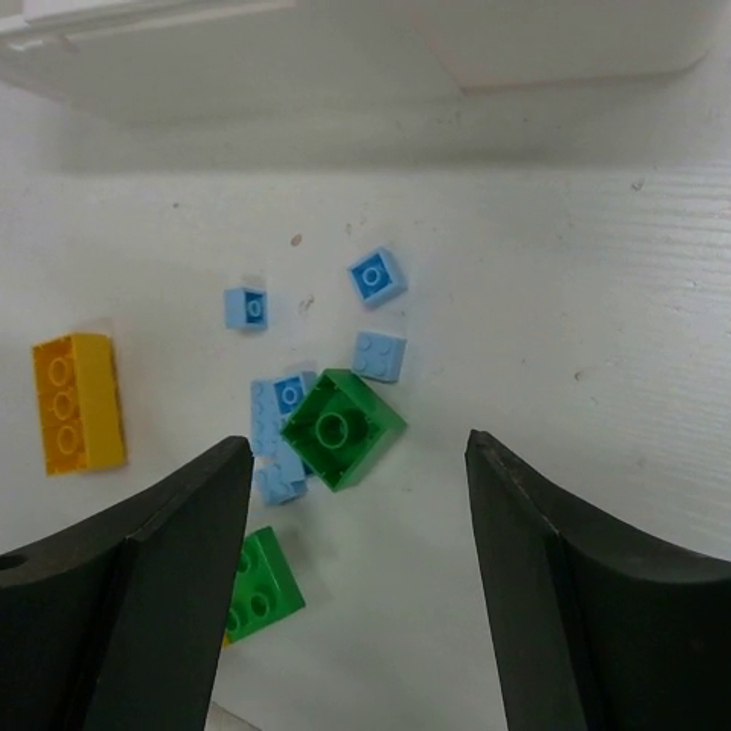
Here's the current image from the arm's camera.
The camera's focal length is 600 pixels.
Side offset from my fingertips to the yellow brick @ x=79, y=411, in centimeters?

Left: 13.3 cm.

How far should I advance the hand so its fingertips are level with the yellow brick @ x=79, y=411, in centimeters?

8.3 cm.

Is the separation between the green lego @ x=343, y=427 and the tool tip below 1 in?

No.

